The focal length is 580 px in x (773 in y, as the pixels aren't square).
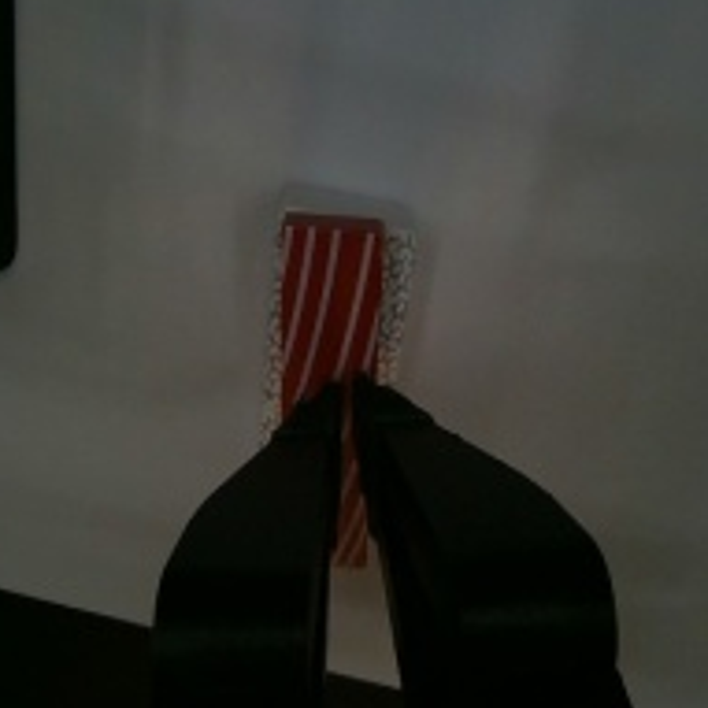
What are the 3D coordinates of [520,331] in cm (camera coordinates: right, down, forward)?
(5.2, -0.5, 18.8)

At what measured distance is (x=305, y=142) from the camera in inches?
6.83

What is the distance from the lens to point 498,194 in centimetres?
17.5

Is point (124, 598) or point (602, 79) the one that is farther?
point (124, 598)

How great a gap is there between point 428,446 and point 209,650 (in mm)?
49

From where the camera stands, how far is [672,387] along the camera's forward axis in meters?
0.190

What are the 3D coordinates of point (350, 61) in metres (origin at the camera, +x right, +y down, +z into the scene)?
(-0.001, -0.063, 0.166)

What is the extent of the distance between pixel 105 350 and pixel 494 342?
0.133 meters

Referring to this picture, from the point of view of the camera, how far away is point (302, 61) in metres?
0.166

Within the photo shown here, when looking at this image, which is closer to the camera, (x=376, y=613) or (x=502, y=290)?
(x=502, y=290)

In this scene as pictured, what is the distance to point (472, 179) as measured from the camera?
0.570 feet

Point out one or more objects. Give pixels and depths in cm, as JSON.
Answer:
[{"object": "white board", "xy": [583, 127], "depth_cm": 16.8}, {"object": "salmon sushi", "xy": [342, 287], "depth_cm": 14.9}]

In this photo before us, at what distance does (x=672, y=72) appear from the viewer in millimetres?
162

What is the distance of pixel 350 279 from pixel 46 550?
16.7 cm

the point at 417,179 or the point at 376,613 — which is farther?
the point at 376,613

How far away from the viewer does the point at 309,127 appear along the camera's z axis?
0.172 meters

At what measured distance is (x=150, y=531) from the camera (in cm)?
22.4

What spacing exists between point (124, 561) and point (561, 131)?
197 mm
